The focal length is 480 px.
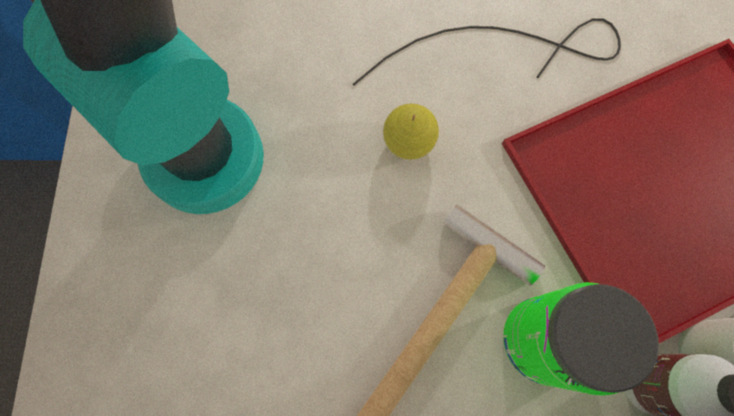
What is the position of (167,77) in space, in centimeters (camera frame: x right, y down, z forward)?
(-13.5, -8.8, 32.6)

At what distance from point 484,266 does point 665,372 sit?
178mm

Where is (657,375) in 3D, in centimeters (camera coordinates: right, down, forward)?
(25.9, 14.9, 42.7)

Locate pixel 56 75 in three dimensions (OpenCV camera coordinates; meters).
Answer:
(-0.220, -0.094, 0.340)

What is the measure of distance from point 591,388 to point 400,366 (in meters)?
0.172

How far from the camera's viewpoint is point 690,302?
19.66 inches

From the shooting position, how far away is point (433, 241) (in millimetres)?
521

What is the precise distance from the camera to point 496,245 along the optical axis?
493mm

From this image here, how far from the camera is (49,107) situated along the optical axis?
123.1cm

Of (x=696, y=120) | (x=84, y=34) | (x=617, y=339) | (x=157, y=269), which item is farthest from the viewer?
(x=696, y=120)

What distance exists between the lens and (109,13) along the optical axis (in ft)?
0.925

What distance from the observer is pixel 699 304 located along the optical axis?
49.9 cm

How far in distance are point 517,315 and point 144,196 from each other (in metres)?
0.415

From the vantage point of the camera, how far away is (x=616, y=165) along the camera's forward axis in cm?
54.2

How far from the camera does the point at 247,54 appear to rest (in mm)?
586

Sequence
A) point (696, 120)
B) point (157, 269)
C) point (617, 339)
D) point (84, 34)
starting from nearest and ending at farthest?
point (84, 34) → point (617, 339) → point (157, 269) → point (696, 120)

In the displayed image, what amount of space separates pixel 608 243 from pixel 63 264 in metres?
0.585

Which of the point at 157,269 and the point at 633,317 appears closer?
the point at 633,317

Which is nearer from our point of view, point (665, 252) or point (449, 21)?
point (665, 252)

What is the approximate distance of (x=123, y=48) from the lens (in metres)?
0.306

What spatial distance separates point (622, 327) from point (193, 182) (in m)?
0.417
